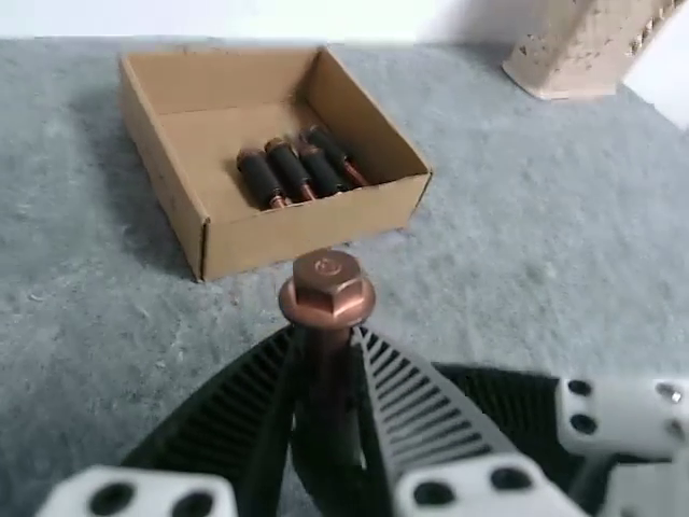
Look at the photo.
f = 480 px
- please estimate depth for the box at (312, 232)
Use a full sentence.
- The distance between the lens and the box at (312, 232) is 0.288 m.
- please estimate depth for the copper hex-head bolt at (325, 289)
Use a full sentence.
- The distance between the lens and the copper hex-head bolt at (325, 289) is 0.100 m.
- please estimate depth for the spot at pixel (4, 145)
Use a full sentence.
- The distance between the lens and the spot at pixel (4, 145) is 0.298 m.
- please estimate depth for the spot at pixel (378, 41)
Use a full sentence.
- The distance between the lens and the spot at pixel (378, 41) is 0.526 m.
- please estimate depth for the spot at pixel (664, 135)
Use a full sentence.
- The distance between the lens and the spot at pixel (664, 135) is 0.557 m.
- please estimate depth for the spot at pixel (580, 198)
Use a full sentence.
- The distance between the lens and the spot at pixel (580, 198) is 0.424 m.
